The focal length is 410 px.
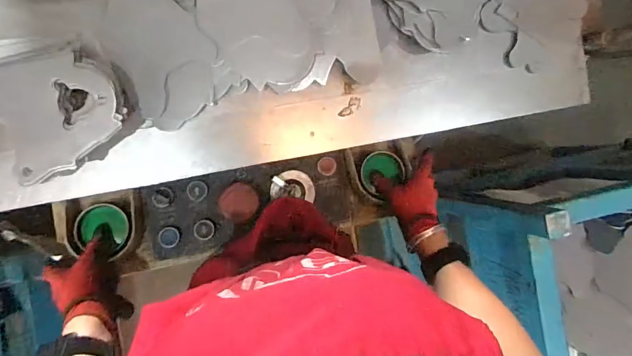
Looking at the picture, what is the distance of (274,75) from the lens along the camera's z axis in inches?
20.73

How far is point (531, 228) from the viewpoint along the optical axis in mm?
635

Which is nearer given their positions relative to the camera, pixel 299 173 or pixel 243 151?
pixel 243 151

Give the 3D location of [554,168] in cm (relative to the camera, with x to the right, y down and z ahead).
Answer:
(69.3, -2.9, 115.8)

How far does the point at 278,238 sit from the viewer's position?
0.506 m

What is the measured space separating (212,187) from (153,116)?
0.471 feet

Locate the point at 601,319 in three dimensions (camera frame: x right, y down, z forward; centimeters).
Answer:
(51.5, 25.4, 72.4)

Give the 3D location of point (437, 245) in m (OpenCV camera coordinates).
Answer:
(0.159, 0.087, 0.525)

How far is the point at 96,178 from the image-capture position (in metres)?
0.519

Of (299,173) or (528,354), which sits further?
(299,173)

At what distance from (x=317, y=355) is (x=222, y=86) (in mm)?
380

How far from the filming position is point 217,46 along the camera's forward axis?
0.505 m

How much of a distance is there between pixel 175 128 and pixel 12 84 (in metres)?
0.177

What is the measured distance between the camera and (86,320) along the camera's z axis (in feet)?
1.555

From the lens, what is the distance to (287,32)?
511mm

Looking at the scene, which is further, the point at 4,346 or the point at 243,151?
the point at 4,346

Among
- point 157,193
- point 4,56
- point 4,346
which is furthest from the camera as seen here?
point 4,346

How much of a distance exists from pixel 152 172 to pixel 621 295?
32.04 inches

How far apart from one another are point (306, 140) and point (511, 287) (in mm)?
445

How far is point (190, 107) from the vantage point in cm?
52.6

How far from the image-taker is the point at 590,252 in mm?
741

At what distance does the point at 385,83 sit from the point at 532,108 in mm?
249

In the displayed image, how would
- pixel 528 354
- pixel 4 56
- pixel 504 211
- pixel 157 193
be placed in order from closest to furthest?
1. pixel 528 354
2. pixel 4 56
3. pixel 157 193
4. pixel 504 211
